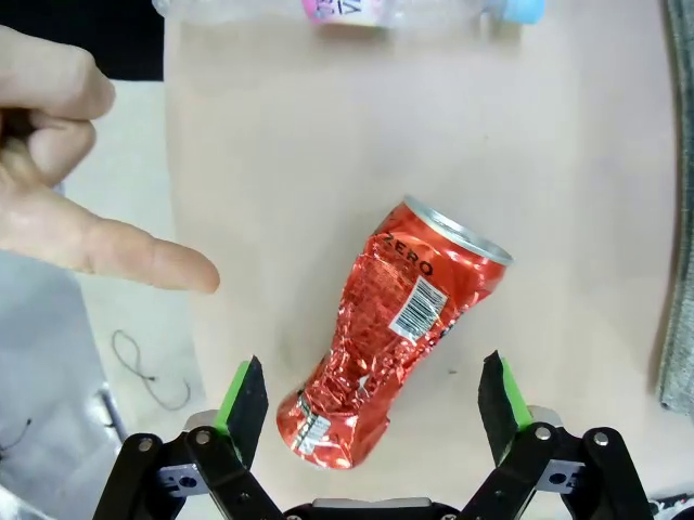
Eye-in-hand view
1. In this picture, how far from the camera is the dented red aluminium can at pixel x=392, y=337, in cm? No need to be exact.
around 15 cm
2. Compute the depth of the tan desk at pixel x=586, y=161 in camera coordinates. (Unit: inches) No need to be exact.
around 6 in
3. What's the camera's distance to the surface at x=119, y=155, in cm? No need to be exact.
around 113 cm
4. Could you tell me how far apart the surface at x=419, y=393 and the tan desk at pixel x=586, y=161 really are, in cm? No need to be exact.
around 14 cm
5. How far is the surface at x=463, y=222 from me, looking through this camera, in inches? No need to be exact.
around 7 in
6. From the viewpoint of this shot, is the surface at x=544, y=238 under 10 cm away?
nope
